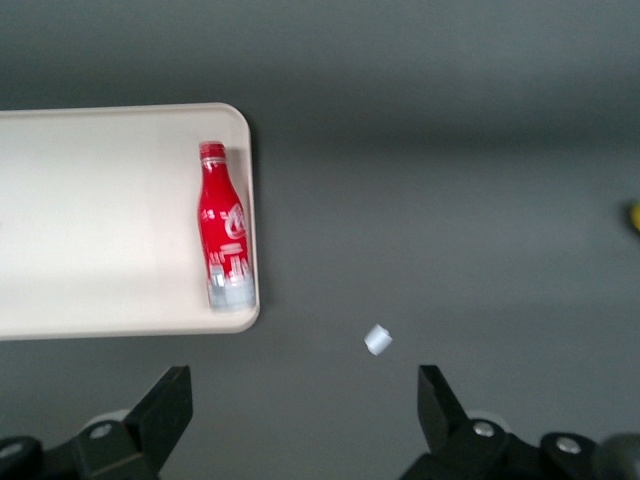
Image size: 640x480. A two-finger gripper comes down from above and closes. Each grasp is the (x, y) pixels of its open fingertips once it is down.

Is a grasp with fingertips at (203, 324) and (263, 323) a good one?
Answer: No

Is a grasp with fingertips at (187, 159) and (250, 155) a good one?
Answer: No

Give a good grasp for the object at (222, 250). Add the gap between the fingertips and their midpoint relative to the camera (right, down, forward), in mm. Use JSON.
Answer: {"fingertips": [[193, 232], [256, 227]], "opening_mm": 75, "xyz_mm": [-119, -13, 461]}

